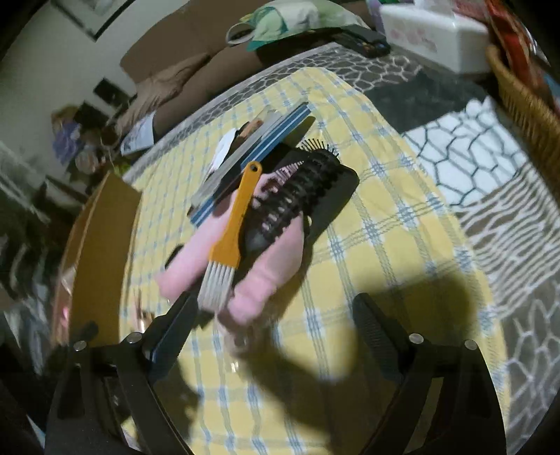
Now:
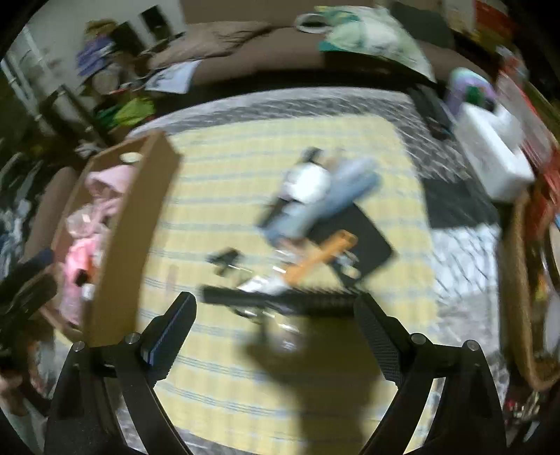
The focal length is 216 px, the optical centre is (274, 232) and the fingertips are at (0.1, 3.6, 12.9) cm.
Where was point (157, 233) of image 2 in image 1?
[127, 266]
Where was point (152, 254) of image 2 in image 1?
[124, 287]
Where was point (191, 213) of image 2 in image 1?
[150, 235]
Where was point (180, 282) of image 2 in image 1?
[144, 304]
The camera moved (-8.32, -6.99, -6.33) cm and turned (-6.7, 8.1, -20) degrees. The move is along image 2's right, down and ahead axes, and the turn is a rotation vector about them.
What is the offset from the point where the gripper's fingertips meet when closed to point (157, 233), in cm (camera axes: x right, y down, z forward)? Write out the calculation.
Match in image 1: (127, 266)
Lens distortion: too large to triangulate
Depth by eye ~ 30.8 cm
Right of the camera ~ -18.8 cm
Down from the camera ~ 0.3 cm
Offset = (right, down, depth) - fingertips = (-18.8, 0.3, 30.8) - (0.1, 3.6, 12.9) = (-18.9, -3.3, 17.9) cm
Between the fingers? no
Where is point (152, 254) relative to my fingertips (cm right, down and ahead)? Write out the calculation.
Match in image 1: (124, 287)
Lens distortion: too large to triangulate
Depth by eye ~ 29.2 cm
Right of the camera ~ -18.8 cm
Down from the camera ~ 3.5 cm
Offset = (right, down, depth) - fingertips = (-18.8, 3.5, 29.2) - (0.1, 3.6, 12.9) = (-18.9, -0.1, 16.3) cm
Between the fingers? no
